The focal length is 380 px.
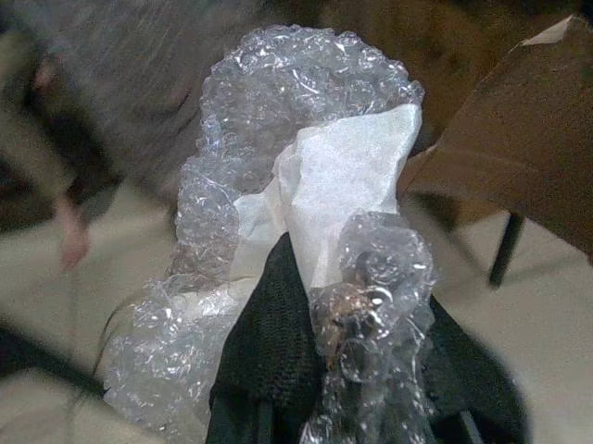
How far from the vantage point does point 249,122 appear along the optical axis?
122 mm

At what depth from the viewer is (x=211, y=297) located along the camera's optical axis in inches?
4.92

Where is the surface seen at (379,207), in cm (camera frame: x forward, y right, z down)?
(7.0, 1.5, -0.3)

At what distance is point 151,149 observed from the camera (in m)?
0.62

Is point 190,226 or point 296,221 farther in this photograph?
point 190,226

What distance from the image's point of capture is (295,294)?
66 mm

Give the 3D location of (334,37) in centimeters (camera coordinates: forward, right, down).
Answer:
(10.7, 1.0, -5.2)

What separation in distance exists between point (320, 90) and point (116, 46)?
1.987ft

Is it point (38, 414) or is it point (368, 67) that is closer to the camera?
point (368, 67)

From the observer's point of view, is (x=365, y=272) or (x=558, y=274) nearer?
(x=365, y=272)

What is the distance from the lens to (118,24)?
599mm

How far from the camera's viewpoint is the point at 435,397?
0.06 meters

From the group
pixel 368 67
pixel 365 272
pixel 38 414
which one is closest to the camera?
pixel 365 272

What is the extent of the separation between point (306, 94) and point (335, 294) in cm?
6.8

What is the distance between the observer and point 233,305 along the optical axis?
121mm

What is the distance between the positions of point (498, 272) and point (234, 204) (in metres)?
0.85

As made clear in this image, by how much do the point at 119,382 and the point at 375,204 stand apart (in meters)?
0.10

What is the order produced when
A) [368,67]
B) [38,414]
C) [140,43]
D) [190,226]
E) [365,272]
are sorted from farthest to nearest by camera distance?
[38,414] → [140,43] → [190,226] → [368,67] → [365,272]

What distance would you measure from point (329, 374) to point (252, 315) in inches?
0.65

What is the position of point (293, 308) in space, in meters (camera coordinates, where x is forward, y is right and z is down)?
(0.065, -0.001, 0.015)

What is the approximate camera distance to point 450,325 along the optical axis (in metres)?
0.06

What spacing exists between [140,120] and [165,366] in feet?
1.88

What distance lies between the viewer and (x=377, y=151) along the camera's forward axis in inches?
3.29
